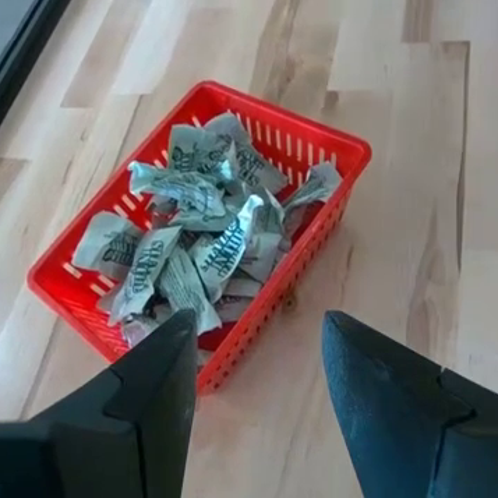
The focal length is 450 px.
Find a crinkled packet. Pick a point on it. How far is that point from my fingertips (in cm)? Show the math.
Where the fingertips would meet: at (262, 329), depth: about 11.0 cm
Crinkled packet: at (106, 249), depth: about 23.6 cm
Forward = object depth - fingertip depth = 23.6 - 11.0 = 12.6 cm
Right of the fingertips: about -6.9 cm
Down from the fingertips: about -2.0 cm
Total distance = sqrt(forward^2 + right^2 + down^2) = sqrt(12.6^2 + (-6.9)^2 + (-2.0)^2) = 14.5 cm
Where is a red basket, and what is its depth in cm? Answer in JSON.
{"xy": [295, 141], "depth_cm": 24.0}
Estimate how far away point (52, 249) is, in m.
0.233
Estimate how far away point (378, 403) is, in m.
0.076
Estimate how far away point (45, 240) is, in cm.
31.4
